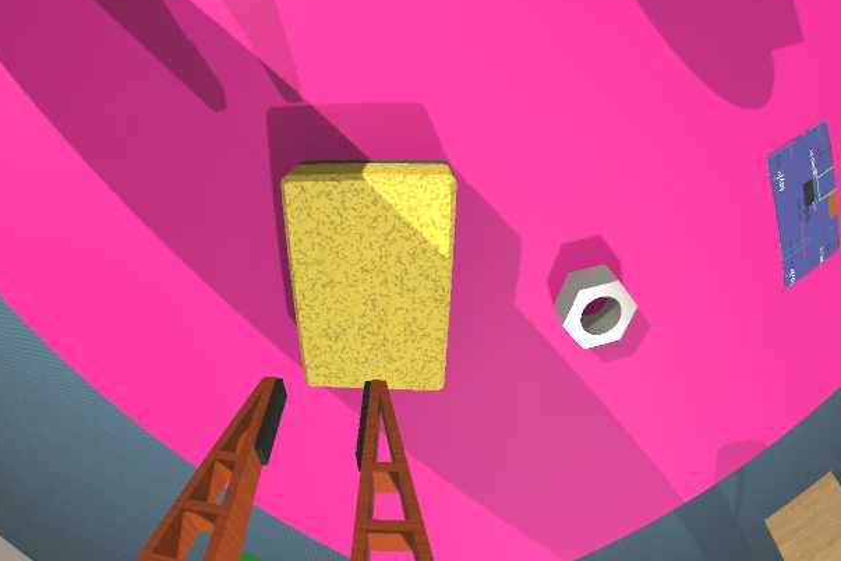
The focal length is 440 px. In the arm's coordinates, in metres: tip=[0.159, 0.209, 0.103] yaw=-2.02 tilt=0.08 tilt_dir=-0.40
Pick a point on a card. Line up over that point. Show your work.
Card: at (805, 201)
Going straight down, the gripper lands at: (350, 293)
Error right in the image ≈ 0.240 m
Error up in the image ≈ 0.041 m
Image right, in the arm's axes = (cos(yaw), sin(yaw)) = (cos(-2.02), sin(-2.02)) = (-0.434, -0.901)
Image up, in the arm's axes = (-sin(yaw), cos(yaw)) = (0.901, -0.434)
Move = error right · image right + error up · image up = 0.240 · (-0.434, -0.901) + 0.041 · (0.901, -0.434) = (-0.067, -0.234) m
New position = tip + move = (0.159, 0.209) + (-0.067, -0.234) = (0.092, -0.025) m
Length of the move = √((-0.067)² + (-0.234)²) = 0.243 m
Lined up before moving (within 0.02 m)? 0.243 ≥ 0.02, so no
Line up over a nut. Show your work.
Nut: at (601, 320)
Going straight down, the gripper lands at: (350, 293)
Error right in the image ≈ 0.115 m
Error up in the image ≈ -0.026 m
Image right, in the arm's axes = (cos(yaw), sin(yaw)) = (cos(-2.02), sin(-2.02)) = (-0.434, -0.901)
Image up, in the arm's axes = (-sin(yaw), cos(yaw)) = (0.901, -0.434)
Move = error right · image right + error up · image up = 0.115 · (-0.434, -0.901) + (-0.026) · (0.901, -0.434) = (-0.073, -0.092) m
New position = tip + move = (0.159, 0.209) + (-0.073, -0.092) = (0.086, 0.117) m
Length of the move = √((-0.073)² + (-0.092)²) = 0.117 m
Lined up before moving (within 0.02 m)? 0.117 ≥ 0.02, so no
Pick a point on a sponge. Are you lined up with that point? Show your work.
Sponge: at (371, 270)
Going straight down, the gripper lands at: (350, 293)
Error right in the image ≈ 0.009 m
Error up in the image ≈ 0.010 m
Image right, in the arm's axes = (cos(yaw), sin(yaw)) = (cos(-2.02), sin(-2.02)) = (-0.434, -0.901)
Image up, in the arm's axes = (-sin(yaw), cos(yaw)) = (0.901, -0.434)
Move = error right · image right + error up · image up = 0.009 · (-0.434, -0.901) + 0.010 · (0.901, -0.434) = (0.005, -0.012) m
New position = tip + move = (0.159, 0.209) + (0.005, -0.012) = (0.164, 0.197) m
Length of the move = √(0.005² + (-0.012)²) = 0.013 m
Lined up (within 0.02 m)? 0.013 < 0.02, so yes
